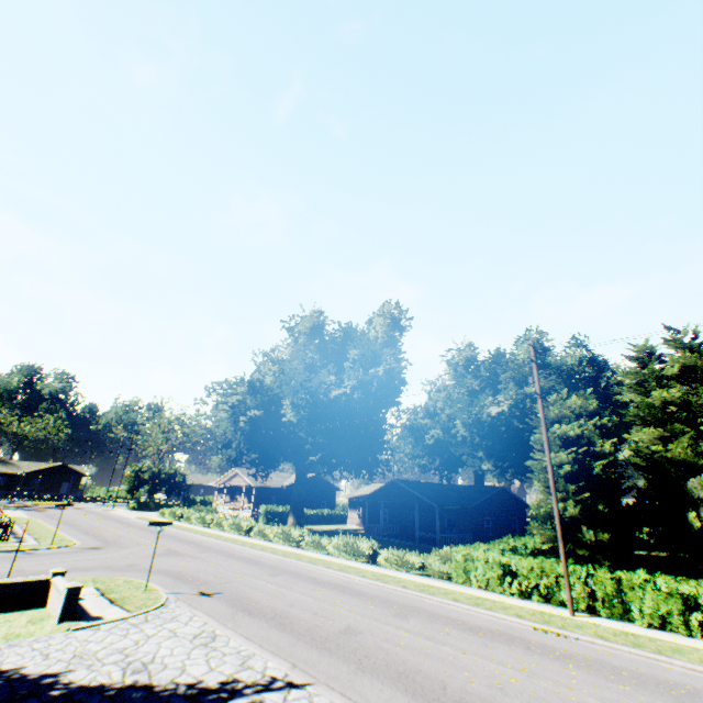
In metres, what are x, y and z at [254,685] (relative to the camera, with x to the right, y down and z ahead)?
(-2.14, 7.35, 7.72)

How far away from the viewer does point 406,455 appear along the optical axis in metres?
62.3

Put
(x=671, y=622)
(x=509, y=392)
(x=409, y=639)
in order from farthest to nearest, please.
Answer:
(x=509, y=392) → (x=671, y=622) → (x=409, y=639)

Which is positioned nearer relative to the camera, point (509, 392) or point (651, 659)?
point (651, 659)

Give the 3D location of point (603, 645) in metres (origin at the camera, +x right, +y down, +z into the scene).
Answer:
(8.19, 9.54, 11.41)

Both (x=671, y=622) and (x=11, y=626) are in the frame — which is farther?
(x=671, y=622)

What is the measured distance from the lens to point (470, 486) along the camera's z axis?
40.4 metres

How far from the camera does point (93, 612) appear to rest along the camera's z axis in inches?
448

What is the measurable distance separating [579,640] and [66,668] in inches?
583

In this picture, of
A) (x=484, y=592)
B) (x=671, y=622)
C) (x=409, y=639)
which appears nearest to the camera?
(x=409, y=639)

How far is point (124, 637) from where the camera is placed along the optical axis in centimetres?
981

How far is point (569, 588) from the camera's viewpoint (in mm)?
14273

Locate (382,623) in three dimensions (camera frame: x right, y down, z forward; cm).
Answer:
(109, 943, 1219)

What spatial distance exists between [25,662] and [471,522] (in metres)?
33.7

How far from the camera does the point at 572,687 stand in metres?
8.61

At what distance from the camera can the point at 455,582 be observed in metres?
18.8

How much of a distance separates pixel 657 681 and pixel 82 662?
14498 mm

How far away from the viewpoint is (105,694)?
23.7 ft

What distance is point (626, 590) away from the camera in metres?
13.7

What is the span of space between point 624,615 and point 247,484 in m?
47.8

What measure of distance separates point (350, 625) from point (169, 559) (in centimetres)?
1380

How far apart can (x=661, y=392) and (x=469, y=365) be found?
2103 cm
